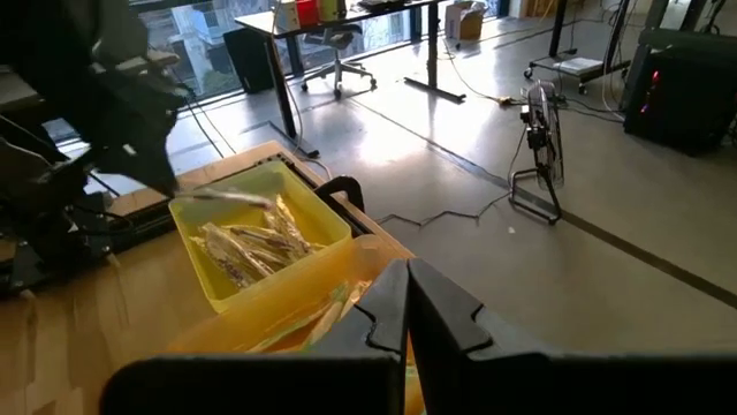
which one closer to camera, the toothbrush @ (x=232, y=196) or the surface at (x=665, y=168)? Checking the toothbrush @ (x=232, y=196) against the surface at (x=665, y=168), the one with less depth is the toothbrush @ (x=232, y=196).
which one closer to camera, the surface at (x=109, y=114) or the surface at (x=244, y=60)? Checking the surface at (x=109, y=114) against the surface at (x=244, y=60), the one with less depth is the surface at (x=109, y=114).
which one closer to camera, the surface at (x=215, y=206) or the surface at (x=641, y=125)? Checking the surface at (x=215, y=206) against the surface at (x=641, y=125), the one with less depth is the surface at (x=215, y=206).
